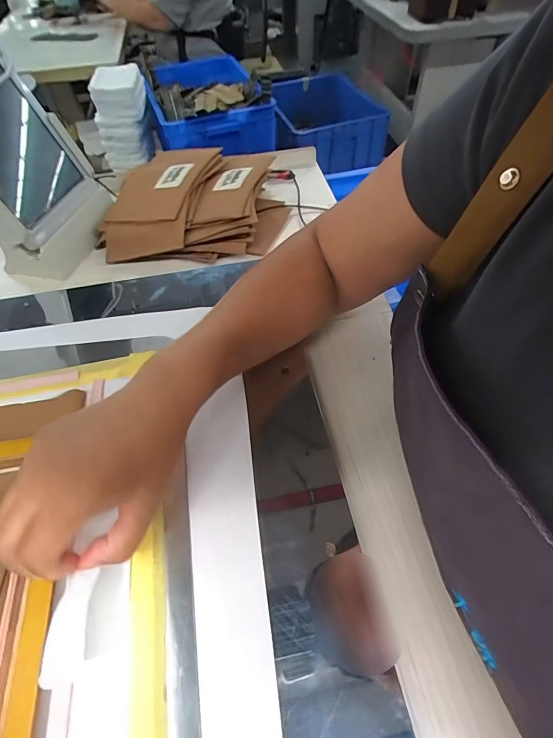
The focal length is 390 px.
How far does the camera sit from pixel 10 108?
456 mm

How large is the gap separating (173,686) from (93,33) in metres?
2.19

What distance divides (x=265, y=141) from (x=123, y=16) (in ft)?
3.17

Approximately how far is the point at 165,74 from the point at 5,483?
5.505 feet

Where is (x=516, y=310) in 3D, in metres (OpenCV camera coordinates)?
(0.124, -0.030, 0.202)

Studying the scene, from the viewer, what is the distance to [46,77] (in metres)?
1.31

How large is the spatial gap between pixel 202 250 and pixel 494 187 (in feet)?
1.16

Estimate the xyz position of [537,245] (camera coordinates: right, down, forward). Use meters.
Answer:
(0.130, -0.061, 0.194)

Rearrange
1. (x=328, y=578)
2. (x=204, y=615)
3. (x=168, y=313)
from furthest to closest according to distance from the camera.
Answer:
(x=328, y=578) > (x=168, y=313) > (x=204, y=615)

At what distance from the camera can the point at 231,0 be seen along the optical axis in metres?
1.63

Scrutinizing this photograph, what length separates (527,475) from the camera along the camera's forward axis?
185mm

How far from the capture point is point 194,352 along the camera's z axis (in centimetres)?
28.7

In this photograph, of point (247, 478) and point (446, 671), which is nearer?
point (446, 671)

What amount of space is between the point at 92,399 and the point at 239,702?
10.39 inches

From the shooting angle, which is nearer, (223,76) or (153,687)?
(153,687)

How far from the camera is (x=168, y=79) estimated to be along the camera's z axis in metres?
1.47

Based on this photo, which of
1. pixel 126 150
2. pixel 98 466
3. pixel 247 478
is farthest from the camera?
pixel 126 150

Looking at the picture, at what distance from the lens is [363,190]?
328 millimetres

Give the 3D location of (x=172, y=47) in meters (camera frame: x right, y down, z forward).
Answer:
(-0.420, -1.298, 1.577)

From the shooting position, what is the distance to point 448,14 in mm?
1471

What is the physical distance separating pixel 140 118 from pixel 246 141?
33.9cm

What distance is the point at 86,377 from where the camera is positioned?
0.37 m

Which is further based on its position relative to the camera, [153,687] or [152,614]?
[152,614]
